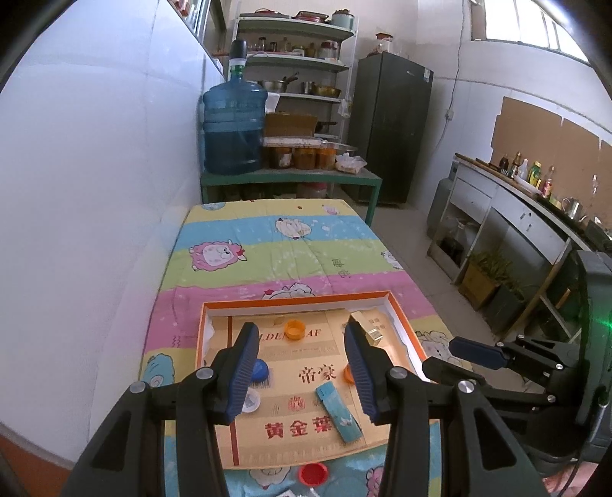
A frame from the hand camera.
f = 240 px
> From the camera's viewpoint, is the teal box seen at (x=339, y=413) closer in than the blanket-covered table seen at (x=291, y=245)? Write 1 for yes and 0 for no.
1
> From the camera's viewpoint, is pixel (x=421, y=268) closer in than the dark cabinet seen at (x=390, y=126)? Write 1 for yes and 0 for no.
1
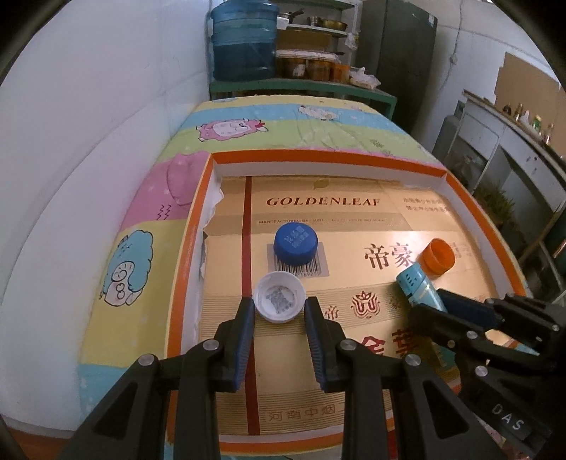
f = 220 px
> From the camera's viewpoint, is pixel (x=209, y=373) closer in than the upturned white cap seen at (x=279, y=296)? Write 1 for yes and 0 for no.
1
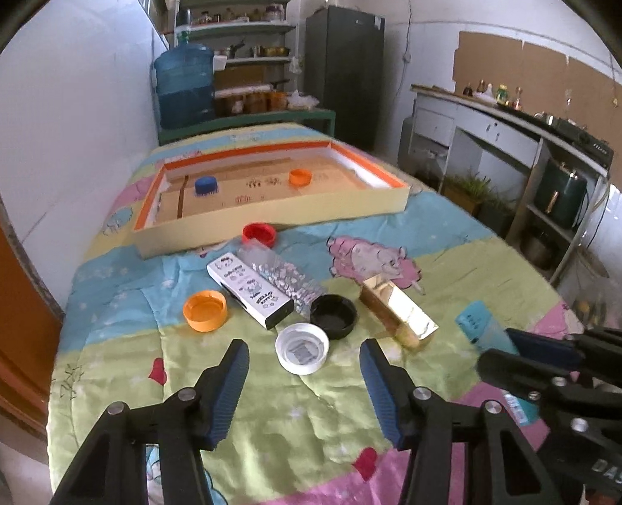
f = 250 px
> From the camera's viewpoint, is pixel (x=210, y=169) closer in than the white lid seen at (x=302, y=348)? Write 1 for yes and 0 for no.
0
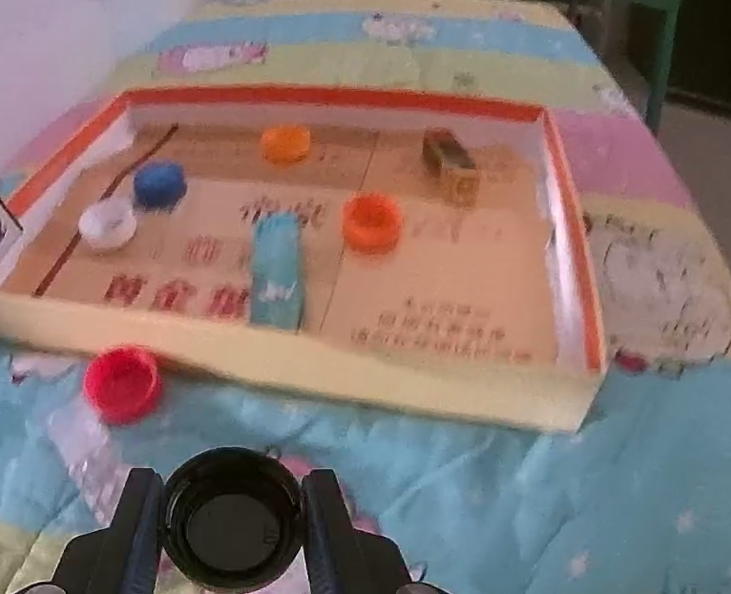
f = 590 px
> From the camera's viewpoint, is pixel (x=137, y=132) closer in than the black bottle cap seen at (x=231, y=530)? Write 1 for yes and 0 for no.
0
